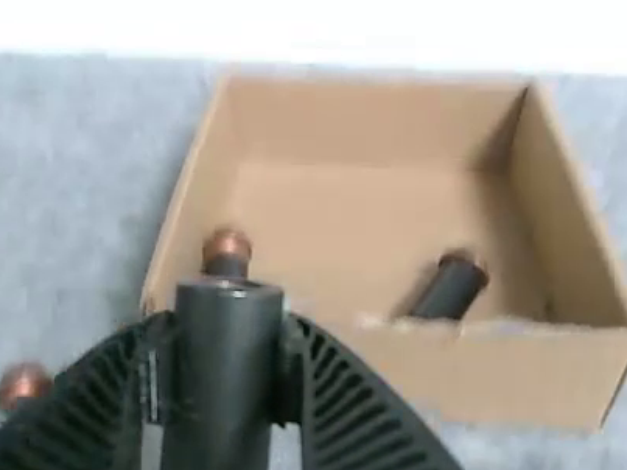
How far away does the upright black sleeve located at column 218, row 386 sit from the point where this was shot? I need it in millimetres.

116

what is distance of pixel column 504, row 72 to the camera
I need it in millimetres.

463

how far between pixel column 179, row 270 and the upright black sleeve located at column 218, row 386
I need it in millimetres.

147

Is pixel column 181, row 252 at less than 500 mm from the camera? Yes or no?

yes

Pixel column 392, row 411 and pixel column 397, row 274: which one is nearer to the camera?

pixel column 392, row 411

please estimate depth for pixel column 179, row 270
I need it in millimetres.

259

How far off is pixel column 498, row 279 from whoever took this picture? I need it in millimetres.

306

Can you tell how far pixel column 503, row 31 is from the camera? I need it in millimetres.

448

